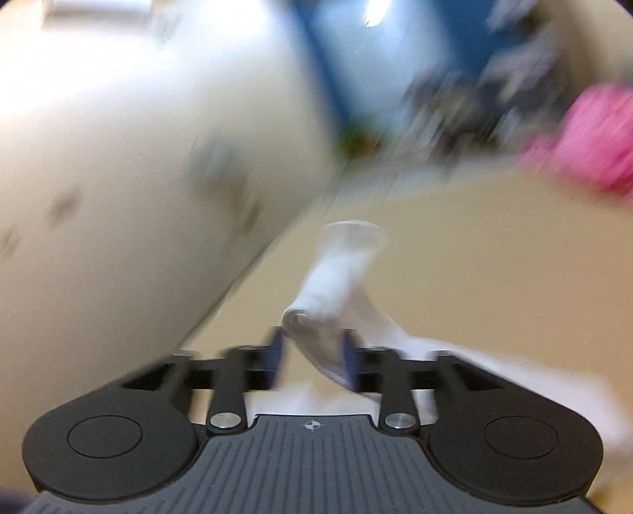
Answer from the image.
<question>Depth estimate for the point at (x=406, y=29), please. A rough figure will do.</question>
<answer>226 centimeters</answer>
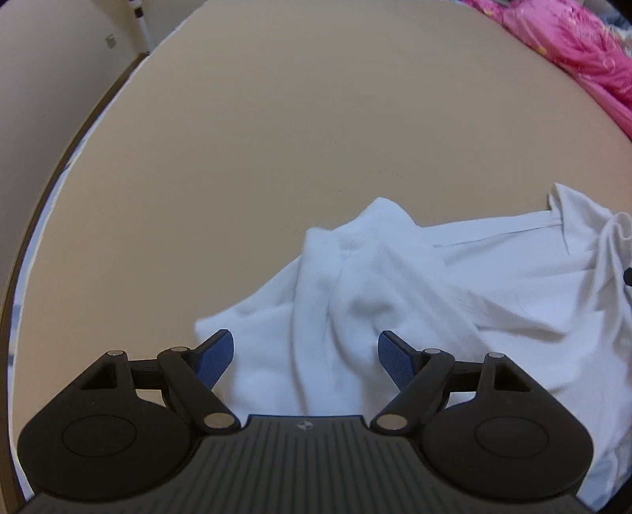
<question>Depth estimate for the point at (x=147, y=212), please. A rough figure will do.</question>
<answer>25 centimeters</answer>
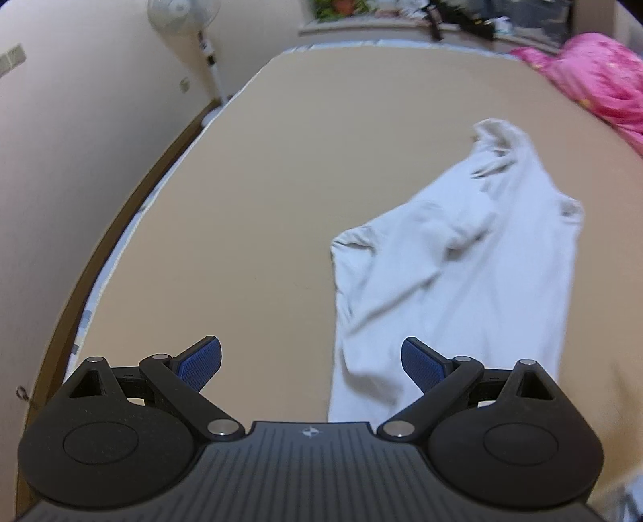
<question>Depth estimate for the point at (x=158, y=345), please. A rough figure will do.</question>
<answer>31 centimeters</answer>
